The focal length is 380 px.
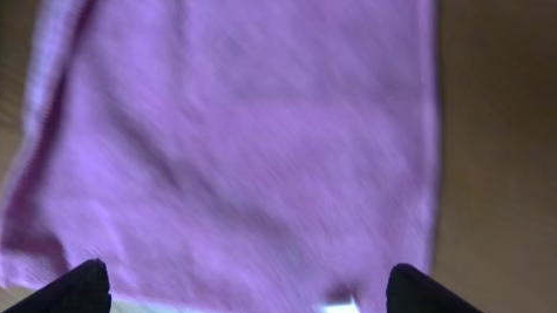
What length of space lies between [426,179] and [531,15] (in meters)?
0.10

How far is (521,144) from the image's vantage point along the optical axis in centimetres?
20.0

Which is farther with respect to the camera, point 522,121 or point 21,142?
point 21,142

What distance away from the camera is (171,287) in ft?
0.81

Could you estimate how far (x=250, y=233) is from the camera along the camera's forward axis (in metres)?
0.23

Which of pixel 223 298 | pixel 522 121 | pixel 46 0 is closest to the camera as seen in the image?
pixel 522 121

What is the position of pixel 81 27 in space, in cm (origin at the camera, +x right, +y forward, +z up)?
(-14.1, 25.9, 9.3)

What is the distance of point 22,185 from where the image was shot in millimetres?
273

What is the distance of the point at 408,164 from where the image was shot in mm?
212

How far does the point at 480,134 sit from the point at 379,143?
0.05 metres

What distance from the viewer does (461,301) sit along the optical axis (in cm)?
7.6

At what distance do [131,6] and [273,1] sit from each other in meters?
0.10

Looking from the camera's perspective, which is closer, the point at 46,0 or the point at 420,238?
the point at 420,238

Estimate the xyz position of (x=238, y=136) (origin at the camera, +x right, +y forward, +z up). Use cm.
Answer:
(-2.5, 23.4, 1.2)

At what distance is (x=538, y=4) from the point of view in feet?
0.65

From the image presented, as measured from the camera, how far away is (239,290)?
23.5 cm

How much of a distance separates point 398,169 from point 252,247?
0.10m

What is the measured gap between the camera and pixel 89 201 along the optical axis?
259 millimetres

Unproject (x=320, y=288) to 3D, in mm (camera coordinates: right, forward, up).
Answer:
(24, 224, -77)

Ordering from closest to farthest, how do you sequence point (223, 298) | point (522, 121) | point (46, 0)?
1. point (522, 121)
2. point (223, 298)
3. point (46, 0)

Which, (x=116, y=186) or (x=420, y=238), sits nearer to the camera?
(x=420, y=238)

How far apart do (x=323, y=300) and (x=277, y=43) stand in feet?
0.50

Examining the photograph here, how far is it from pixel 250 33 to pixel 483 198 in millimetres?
158
